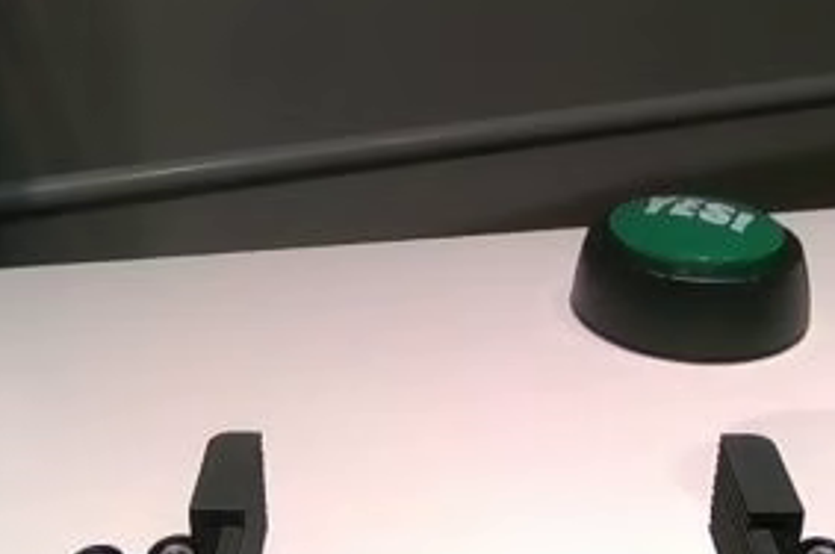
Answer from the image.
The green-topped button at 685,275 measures 3 inches across.
